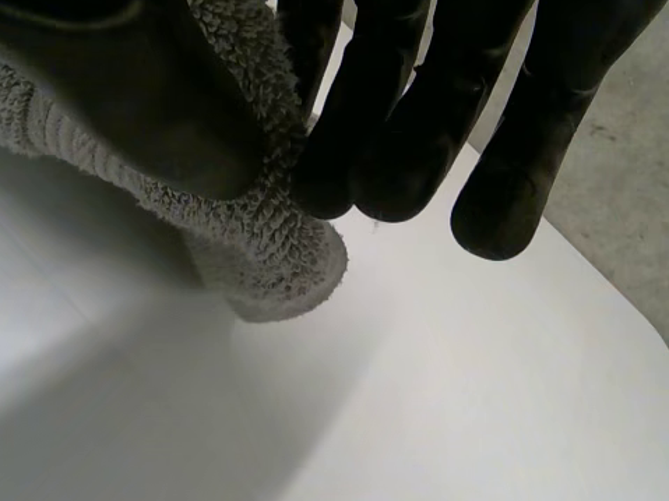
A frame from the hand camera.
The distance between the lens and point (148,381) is 197 mm.
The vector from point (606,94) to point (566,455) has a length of 405 mm.
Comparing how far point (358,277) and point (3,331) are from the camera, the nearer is point (3,331).
